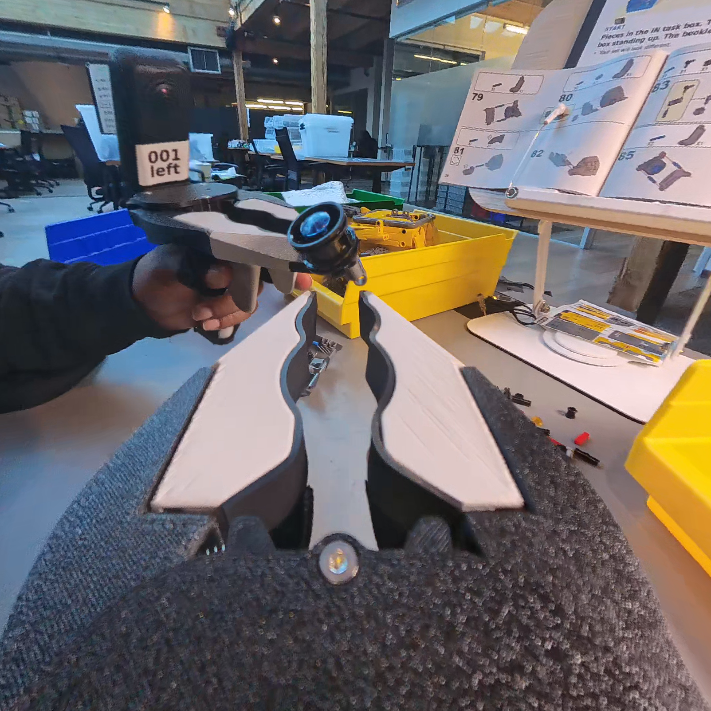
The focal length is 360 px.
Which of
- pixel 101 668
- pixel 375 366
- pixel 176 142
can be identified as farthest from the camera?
pixel 176 142

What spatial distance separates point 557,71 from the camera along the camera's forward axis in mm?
354

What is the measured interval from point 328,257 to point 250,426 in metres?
0.096

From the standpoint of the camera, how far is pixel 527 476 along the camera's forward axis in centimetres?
7.1

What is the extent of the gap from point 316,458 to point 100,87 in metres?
2.373

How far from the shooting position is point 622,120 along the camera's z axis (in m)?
0.308

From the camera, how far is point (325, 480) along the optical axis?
25.3cm

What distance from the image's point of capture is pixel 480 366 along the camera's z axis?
386 millimetres

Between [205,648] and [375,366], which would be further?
[375,366]

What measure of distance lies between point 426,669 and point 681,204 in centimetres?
37.3

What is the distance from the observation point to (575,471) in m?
0.072

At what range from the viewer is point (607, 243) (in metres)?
3.822

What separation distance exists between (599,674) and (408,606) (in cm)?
2.2

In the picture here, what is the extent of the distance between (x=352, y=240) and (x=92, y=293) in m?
0.243

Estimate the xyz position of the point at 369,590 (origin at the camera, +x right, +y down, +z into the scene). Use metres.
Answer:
(0.002, 0.032, 0.051)

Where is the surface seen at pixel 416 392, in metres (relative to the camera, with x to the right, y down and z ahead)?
(0.014, 0.008, 0.088)

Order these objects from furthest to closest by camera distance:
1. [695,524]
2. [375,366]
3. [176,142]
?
[176,142] > [695,524] > [375,366]

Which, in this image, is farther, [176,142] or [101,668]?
[176,142]

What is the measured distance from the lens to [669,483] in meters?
0.208

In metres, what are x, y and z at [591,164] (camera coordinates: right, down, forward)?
(0.212, -0.175, 0.320)

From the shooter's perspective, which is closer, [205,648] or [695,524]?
[205,648]

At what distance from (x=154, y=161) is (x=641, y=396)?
0.454 meters

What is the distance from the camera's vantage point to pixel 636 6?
313 mm
